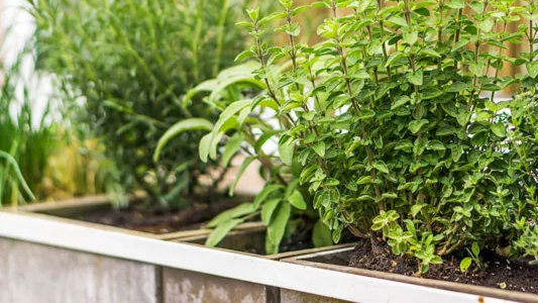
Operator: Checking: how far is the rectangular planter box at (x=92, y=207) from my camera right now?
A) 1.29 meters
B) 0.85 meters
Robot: A
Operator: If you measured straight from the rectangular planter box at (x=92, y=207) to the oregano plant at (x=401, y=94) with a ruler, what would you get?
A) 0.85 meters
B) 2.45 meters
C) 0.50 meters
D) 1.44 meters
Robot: C
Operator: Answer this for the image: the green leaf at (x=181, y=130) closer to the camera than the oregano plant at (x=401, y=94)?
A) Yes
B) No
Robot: B
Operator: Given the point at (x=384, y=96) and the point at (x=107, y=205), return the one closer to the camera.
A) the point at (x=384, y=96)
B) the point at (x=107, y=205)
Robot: A
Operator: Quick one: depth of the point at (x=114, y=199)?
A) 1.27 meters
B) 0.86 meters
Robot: A
